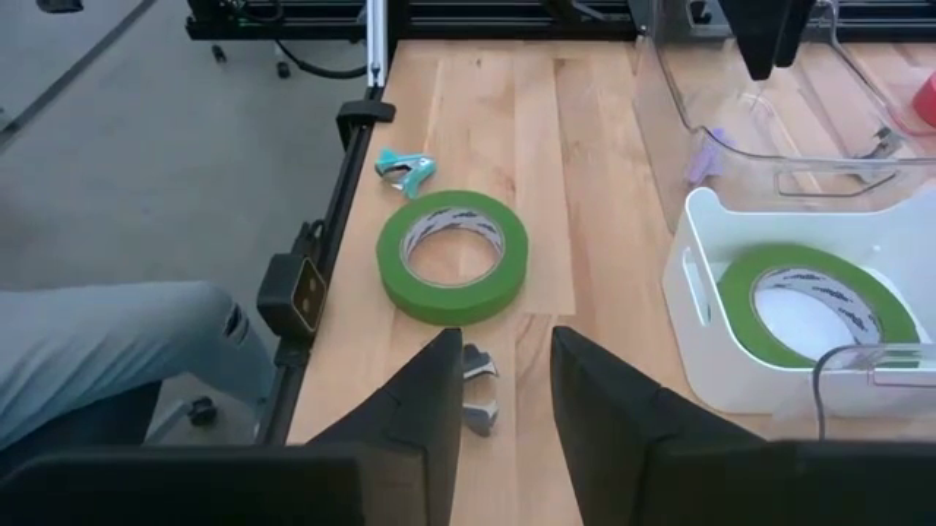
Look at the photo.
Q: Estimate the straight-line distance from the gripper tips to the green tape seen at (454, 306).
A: About 0.235m.
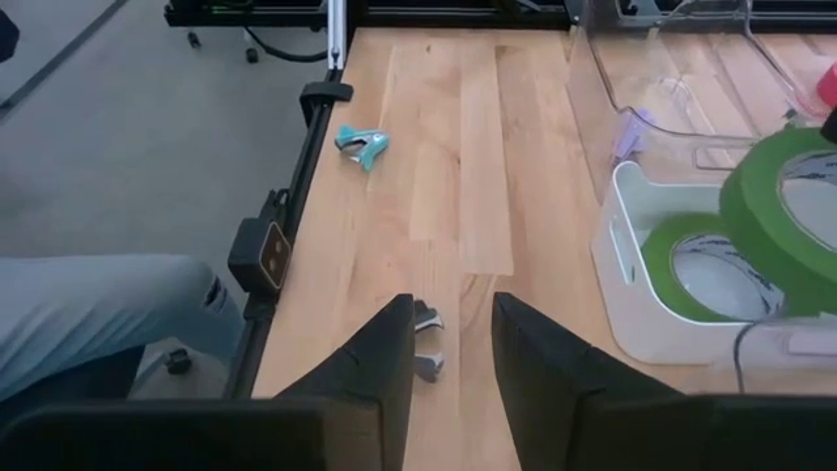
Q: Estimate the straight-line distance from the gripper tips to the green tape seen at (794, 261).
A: About 0.212m.
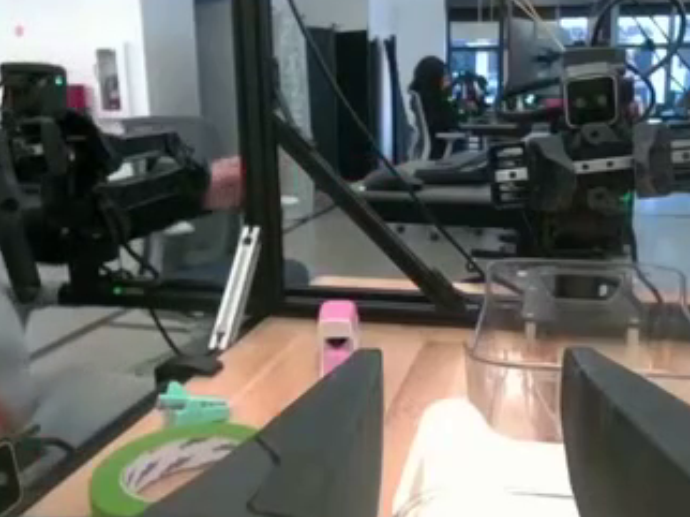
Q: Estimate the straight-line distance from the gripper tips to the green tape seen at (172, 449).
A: About 0.433m.
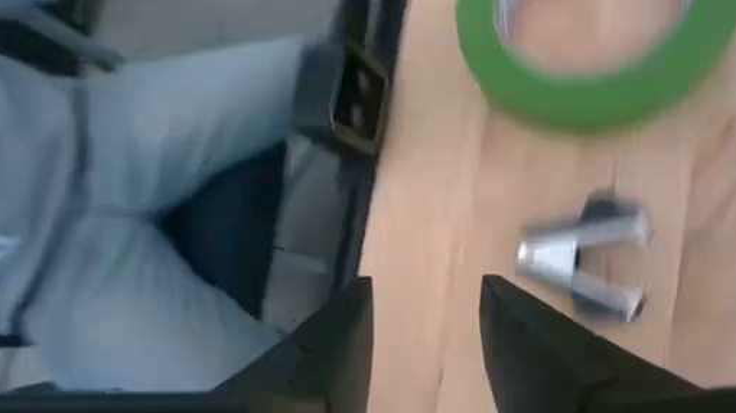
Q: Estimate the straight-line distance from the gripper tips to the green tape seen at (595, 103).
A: About 0.135m.
